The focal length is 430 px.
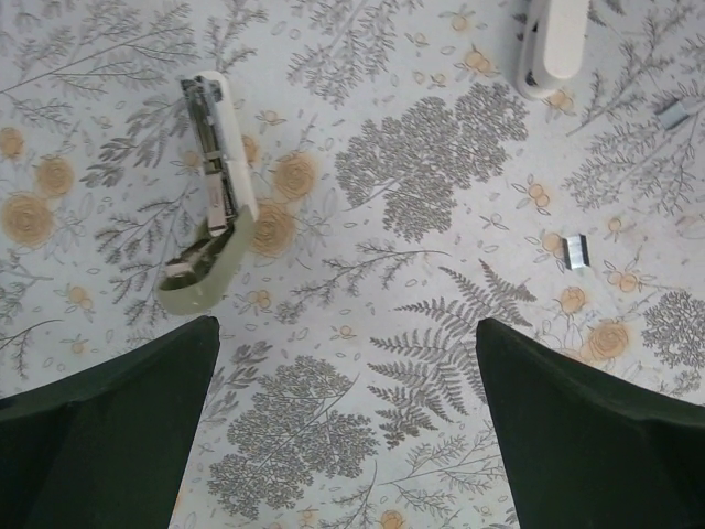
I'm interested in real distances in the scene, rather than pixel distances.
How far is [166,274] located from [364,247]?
0.451 feet

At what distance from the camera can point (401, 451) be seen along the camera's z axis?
1.073 ft

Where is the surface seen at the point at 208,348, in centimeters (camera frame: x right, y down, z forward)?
(-4.8, 2.6, 14.1)

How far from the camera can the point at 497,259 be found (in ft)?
0.98

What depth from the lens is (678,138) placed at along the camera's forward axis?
0.908 ft

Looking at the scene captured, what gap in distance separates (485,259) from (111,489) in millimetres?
260

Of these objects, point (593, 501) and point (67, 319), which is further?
point (67, 319)

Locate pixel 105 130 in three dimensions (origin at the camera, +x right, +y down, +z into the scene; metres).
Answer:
(-0.177, -0.099, 0.301)

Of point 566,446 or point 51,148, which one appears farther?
point 51,148

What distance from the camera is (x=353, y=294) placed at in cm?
30.9

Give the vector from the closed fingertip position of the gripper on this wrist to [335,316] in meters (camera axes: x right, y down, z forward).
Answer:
(-0.010, 0.015, 0.163)

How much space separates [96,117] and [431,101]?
0.23 m

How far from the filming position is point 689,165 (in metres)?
0.28

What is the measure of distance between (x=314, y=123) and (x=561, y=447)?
25.4cm

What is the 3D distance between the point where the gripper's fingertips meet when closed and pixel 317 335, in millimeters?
171

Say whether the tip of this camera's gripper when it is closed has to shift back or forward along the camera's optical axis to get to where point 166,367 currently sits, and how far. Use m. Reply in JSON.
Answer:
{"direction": "back", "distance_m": 0.040}

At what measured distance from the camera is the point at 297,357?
1.050 feet

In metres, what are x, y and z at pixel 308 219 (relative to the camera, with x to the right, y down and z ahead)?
(-0.032, -0.035, 0.302)

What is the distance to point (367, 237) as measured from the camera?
30.1 cm

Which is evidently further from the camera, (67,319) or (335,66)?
(67,319)

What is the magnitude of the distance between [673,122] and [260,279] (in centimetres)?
29.6

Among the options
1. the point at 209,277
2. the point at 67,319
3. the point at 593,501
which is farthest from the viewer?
the point at 67,319

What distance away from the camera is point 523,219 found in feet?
0.96

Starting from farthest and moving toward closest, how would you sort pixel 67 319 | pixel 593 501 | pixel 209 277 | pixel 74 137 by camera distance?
pixel 67 319 > pixel 74 137 > pixel 209 277 > pixel 593 501

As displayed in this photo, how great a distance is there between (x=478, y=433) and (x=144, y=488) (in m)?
0.27

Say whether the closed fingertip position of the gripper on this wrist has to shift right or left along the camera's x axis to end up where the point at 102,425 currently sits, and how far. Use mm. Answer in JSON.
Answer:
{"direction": "left", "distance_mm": 45}

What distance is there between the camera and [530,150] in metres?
0.28
